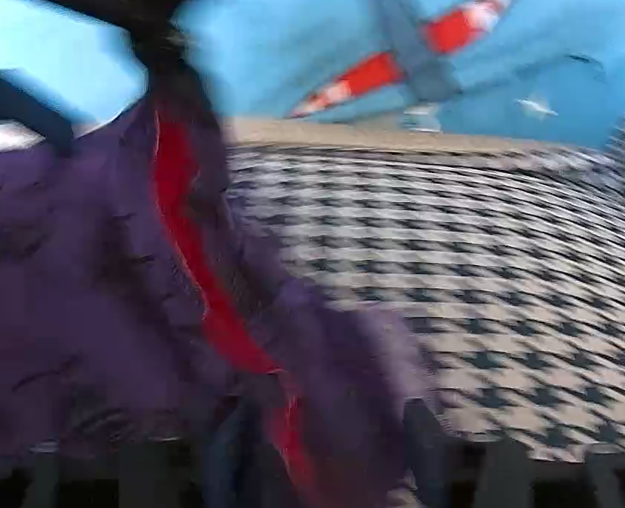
Work out which of the point at (104,495) and the point at (468,79) is closer to the camera. Reply in plain English. Comparing how far the point at (104,495) and the point at (468,79) are from the camera, the nearer is the point at (104,495).
Depth to the point at (591,378), please. Reply in plain English. The point at (591,378) is at a depth of 21.7 cm.
Between the point at (99,115) and the point at (70,185), which is nearer the lens? Reply in plain English. Weighing the point at (70,185) against the point at (99,115) for camera distance, the nearer is the point at (70,185).
Find the real distance, not the image one, between the point at (514,391) and the point at (70,185). Reply in plain English. The estimated distance from the point at (70,185) to the point at (514,391) is 20.9 cm.
What depth does the camera see the point at (342,23) at? Reply in plain English. The point at (342,23) is at a depth of 41.5 cm.
More than 9 cm between the camera and the point at (514,391)? (yes/no) Yes
The point at (468,79) is how far from the point at (104,495)? Reply in plain English. The real-world distance between the point at (104,495) and the point at (468,79) is approximately 42.6 cm.
